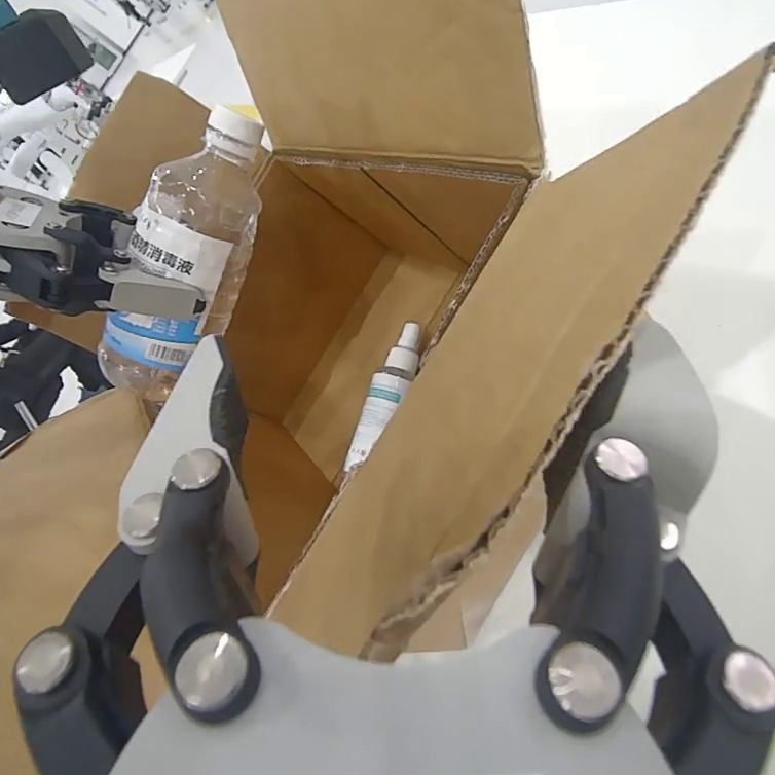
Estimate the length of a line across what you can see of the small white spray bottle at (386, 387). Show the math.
True size ≈ 12.6 cm
Edges: (345, 469), (419, 326)
Size in the image = √((419 - 345)² + (469 - 326)²) = 161 px
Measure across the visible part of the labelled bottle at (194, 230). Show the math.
True size ≈ 17.6 cm
Edges: (147, 400), (228, 109)
Size in the image = √((228 - 147)² + (400 - 109)²) = 302 px
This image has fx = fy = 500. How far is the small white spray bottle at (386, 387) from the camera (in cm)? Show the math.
Depth = focal length · true size / size in the image = 500 · 12.6 / 161 = 39.1 cm
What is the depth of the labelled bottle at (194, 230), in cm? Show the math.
Depth = focal length · true size / size in the image = 500 · 17.6 / 302 = 29.1 cm
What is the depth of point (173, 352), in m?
0.287
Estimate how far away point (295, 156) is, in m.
0.376
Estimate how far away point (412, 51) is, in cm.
21.4
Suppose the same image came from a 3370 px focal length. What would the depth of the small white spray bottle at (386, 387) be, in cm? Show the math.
Depth = focal length · true size / size in the image = 3370 · 12.6 / 161 = 263.7 cm
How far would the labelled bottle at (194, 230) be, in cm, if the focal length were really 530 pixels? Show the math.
Depth = focal length · true size / size in the image = 530 · 17.6 / 302 = 30.9 cm
